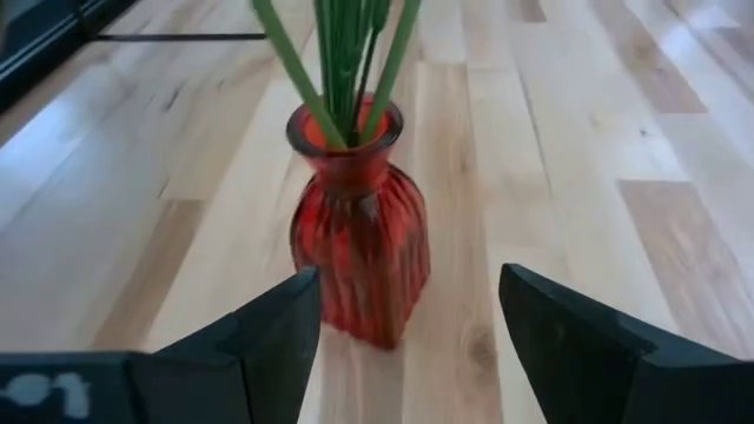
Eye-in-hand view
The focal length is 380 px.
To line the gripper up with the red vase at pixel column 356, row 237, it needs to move 1.9 cm to the left.
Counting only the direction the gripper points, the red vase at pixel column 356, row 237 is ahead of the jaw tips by 3.6 cm.
